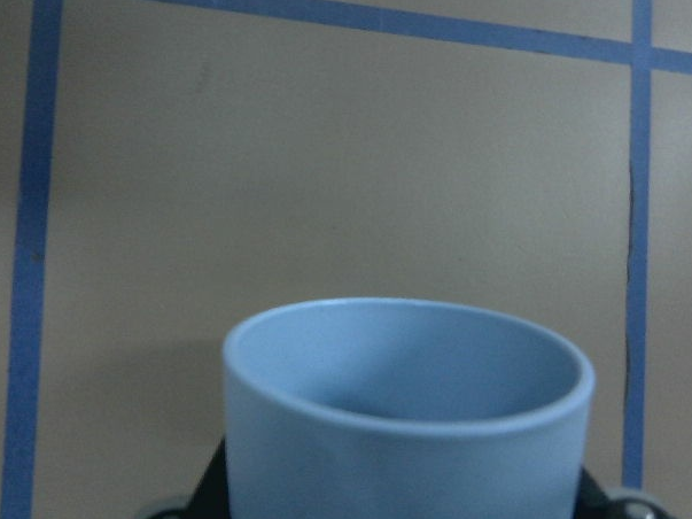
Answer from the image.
the spot at (604, 148) distance to camera:
22.9 centimeters
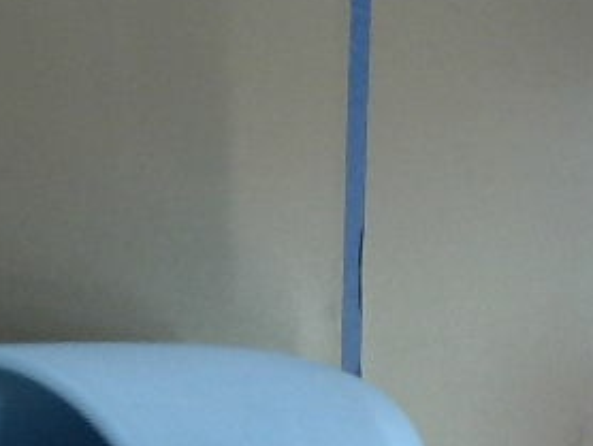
the spot at (284, 374) distance to camera:
19.1 centimeters
